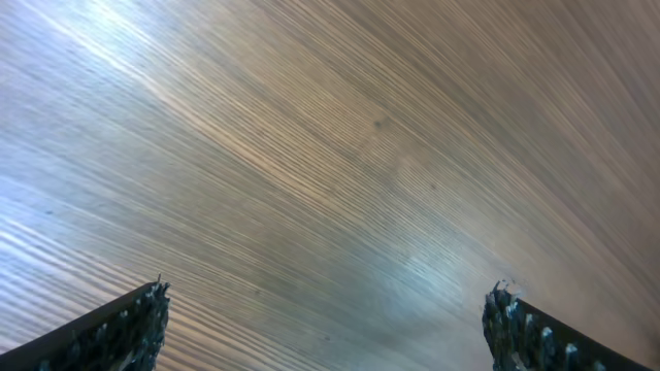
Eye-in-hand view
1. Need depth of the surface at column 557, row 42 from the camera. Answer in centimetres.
32.0 centimetres
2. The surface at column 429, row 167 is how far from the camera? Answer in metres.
0.310 metres
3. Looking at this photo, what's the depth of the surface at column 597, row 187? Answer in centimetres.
37.3 centimetres
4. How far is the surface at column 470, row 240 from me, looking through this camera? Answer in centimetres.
34.0 centimetres
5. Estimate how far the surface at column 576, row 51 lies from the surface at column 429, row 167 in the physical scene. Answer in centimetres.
19.3 centimetres
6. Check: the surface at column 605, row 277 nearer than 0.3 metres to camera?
no
